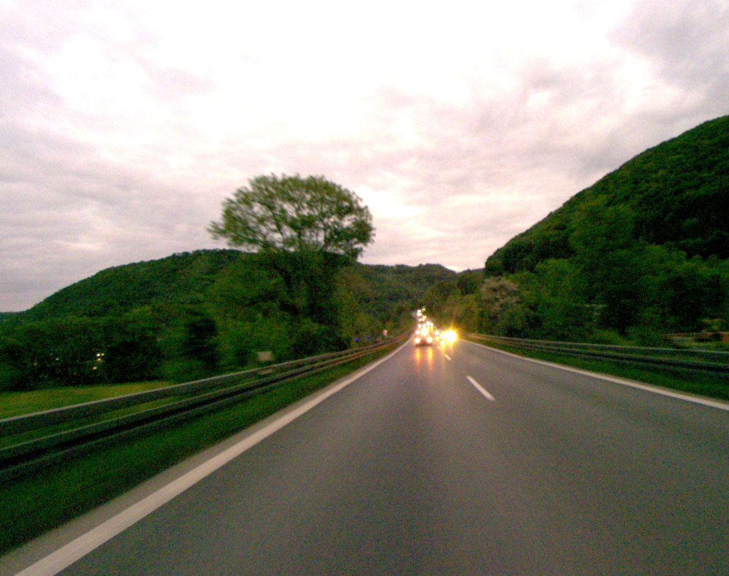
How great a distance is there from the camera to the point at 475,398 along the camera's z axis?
483 inches

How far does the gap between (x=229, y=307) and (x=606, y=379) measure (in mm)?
38019

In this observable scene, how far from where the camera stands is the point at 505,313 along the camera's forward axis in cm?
5460

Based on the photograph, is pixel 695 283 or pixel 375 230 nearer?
pixel 375 230

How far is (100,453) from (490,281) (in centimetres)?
6250

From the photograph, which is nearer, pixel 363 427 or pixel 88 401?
pixel 363 427

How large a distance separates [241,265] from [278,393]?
30.8 m

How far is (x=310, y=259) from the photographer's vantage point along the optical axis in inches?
1742

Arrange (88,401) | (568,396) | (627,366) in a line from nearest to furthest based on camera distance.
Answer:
1. (568,396)
2. (88,401)
3. (627,366)

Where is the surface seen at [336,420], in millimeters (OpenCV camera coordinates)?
(-540, 2667, 9891)

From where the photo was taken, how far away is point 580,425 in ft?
26.5

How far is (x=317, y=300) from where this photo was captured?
45.4 meters

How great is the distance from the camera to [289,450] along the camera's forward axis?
7.40 metres

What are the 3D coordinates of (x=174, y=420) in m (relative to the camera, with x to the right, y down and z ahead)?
(-2.90, 2.06, 7.86)

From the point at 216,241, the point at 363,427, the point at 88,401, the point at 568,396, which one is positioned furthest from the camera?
the point at 216,241

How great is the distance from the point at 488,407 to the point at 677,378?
6.29 m

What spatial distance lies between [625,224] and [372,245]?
2359cm

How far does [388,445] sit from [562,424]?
10.7ft

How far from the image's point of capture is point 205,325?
69.8 feet

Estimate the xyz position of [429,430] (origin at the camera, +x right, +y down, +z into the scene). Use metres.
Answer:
(1.14, 2.46, 8.33)

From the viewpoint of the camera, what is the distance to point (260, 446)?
789 cm

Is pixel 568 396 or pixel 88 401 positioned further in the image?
pixel 88 401

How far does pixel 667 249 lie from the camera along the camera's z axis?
57.7 meters
